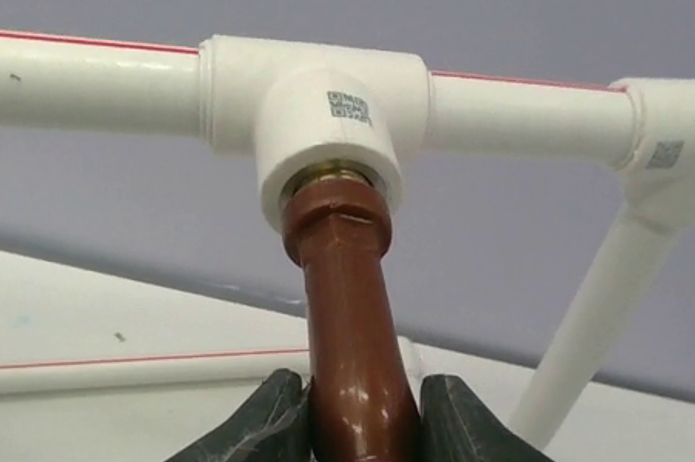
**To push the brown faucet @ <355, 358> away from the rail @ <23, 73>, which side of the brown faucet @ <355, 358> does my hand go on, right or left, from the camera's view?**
Left.

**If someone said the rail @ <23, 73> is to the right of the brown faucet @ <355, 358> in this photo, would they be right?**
No.

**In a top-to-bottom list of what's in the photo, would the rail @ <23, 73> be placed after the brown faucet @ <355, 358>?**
No.

